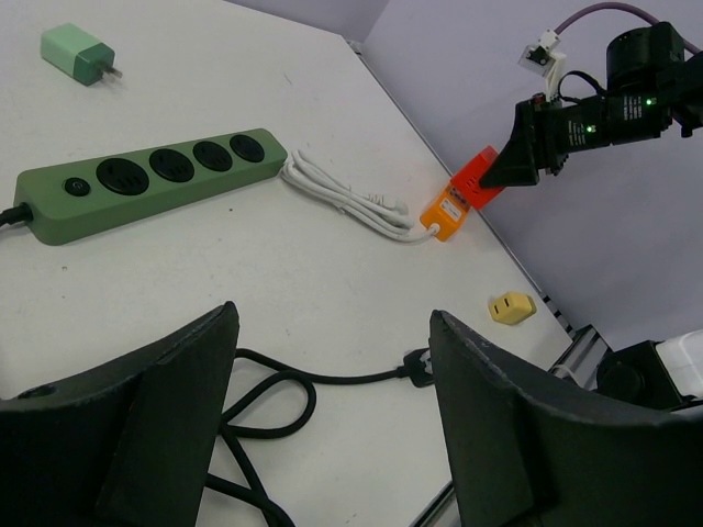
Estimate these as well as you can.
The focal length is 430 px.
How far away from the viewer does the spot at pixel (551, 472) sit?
about 0.061 m
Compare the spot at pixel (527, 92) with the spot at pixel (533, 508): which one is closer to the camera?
the spot at pixel (533, 508)
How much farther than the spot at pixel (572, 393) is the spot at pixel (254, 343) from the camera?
about 0.267 m
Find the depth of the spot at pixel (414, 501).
about 0.348 m
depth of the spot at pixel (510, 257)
about 0.701 m
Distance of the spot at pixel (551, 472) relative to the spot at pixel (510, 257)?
about 0.682 m
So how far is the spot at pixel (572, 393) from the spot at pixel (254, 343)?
about 0.294 m
